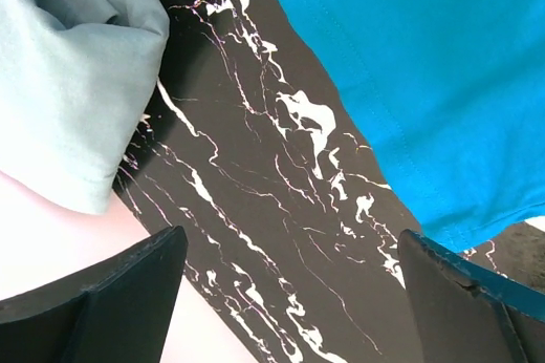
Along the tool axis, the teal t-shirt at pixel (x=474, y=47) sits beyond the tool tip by 0.08 meters.
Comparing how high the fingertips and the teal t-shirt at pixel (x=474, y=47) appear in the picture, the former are lower.
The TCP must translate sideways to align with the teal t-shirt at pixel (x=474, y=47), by 0.08 meters to the right.
